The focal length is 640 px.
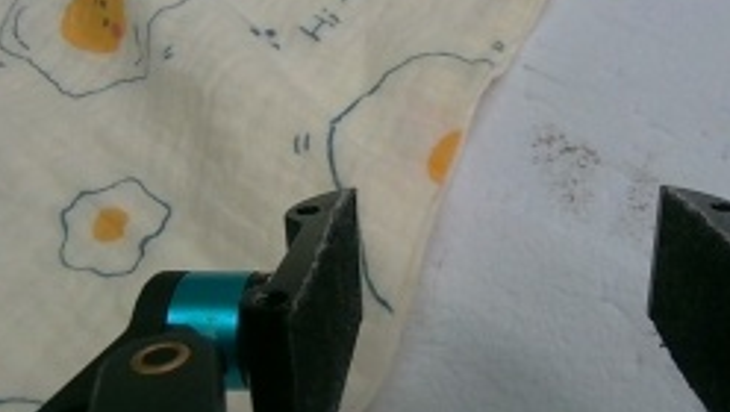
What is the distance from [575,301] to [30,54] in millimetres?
177

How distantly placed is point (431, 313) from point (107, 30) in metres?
0.14

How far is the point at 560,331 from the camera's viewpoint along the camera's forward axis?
0.13 metres

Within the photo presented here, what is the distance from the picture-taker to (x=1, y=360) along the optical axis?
0.15 metres

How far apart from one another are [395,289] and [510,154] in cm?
4.8

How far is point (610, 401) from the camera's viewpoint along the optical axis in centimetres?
12.4

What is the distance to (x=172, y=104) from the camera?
0.19 metres

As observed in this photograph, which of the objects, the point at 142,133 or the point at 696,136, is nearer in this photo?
the point at 696,136

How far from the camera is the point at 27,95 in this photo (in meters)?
0.20

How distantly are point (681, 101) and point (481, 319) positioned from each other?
0.09 metres

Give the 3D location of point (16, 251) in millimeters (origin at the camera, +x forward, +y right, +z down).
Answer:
(165, -83, 11)

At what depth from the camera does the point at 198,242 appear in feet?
0.52

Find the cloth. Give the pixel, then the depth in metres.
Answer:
(113, 110), 0.190 metres

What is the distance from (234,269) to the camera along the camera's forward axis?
0.498 ft

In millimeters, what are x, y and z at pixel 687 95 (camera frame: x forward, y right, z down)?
(168, 89, -31)

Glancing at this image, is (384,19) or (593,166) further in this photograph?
(384,19)

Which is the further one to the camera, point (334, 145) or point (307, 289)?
point (334, 145)

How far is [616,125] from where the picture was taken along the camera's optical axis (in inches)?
6.50
